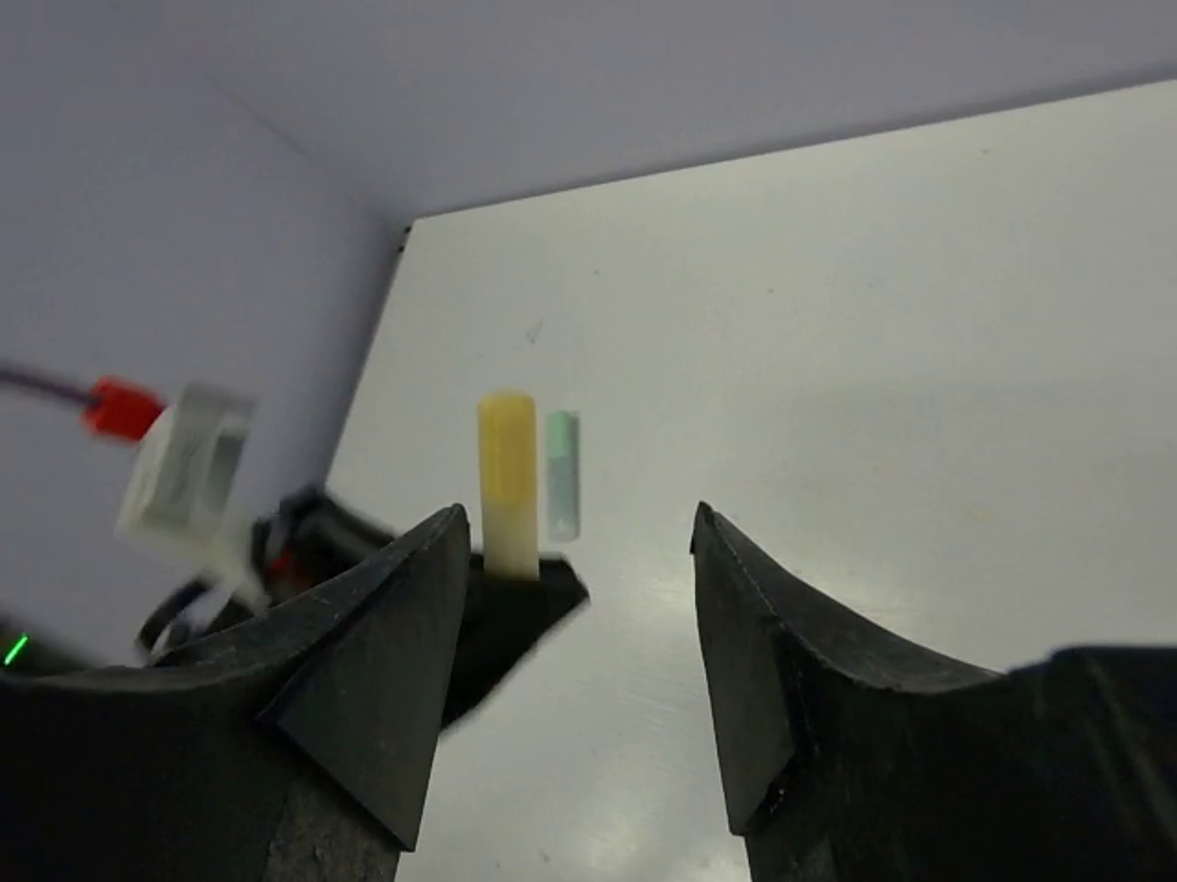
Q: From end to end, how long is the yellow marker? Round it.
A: 3 in
